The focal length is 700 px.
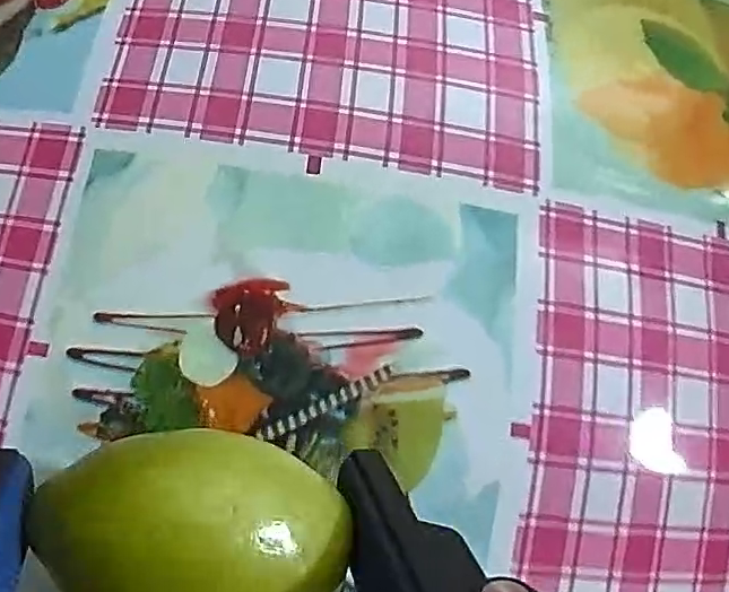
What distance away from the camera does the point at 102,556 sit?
8.8 centimetres

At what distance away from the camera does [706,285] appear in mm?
182

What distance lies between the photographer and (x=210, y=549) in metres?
0.089

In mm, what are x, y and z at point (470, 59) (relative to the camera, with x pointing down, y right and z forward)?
(-67, 33, 192)

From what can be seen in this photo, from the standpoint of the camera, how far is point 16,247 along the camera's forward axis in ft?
0.519

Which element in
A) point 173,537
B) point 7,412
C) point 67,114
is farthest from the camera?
point 67,114

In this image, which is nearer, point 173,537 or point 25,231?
point 173,537

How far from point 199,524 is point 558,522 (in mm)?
99

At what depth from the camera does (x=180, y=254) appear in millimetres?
164

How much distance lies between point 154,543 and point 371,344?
0.084 m

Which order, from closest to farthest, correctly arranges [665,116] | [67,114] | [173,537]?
[173,537] → [67,114] → [665,116]

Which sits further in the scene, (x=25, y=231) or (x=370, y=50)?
(x=370, y=50)

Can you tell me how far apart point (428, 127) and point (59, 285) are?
105mm

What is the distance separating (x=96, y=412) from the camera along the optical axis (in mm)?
149

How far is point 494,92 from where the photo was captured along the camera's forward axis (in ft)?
0.622

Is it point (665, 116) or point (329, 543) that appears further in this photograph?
point (665, 116)

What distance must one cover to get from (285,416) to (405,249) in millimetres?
50

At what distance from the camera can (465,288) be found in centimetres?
17.1

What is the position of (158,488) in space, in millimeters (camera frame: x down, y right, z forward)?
(27, -28, 91)

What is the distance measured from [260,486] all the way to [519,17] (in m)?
0.166

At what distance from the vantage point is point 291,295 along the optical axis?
6.48 inches

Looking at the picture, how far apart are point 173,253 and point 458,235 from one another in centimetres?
7.1

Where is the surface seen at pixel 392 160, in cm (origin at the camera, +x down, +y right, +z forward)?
(-3.5, 0.8, 17.9)
